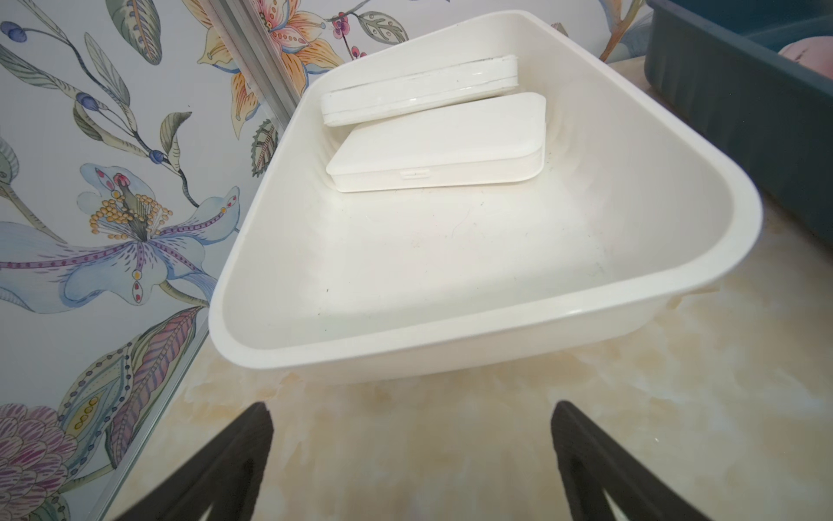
to point at the dark blue bin at (756,102) how must the gripper move in left right and up down
Tell me briefly.
Answer: Slide 0.191 metres to the right and 0.085 metres up.
Follow the gripper's pointing line: does it get within 0.04 metres of the white tub at (403,283)? (Y/N)
Answer: Y
